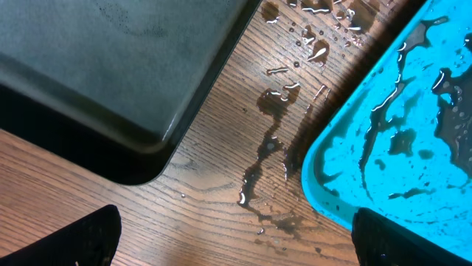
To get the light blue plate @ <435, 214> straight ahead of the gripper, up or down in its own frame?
down
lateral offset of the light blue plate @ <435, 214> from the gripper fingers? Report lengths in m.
right: 0.182
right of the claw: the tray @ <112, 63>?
no
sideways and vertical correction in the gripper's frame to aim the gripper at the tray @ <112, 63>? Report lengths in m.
left: 0.083 / up: 0.044
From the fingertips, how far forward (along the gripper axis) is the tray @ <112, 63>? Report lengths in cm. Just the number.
9.4
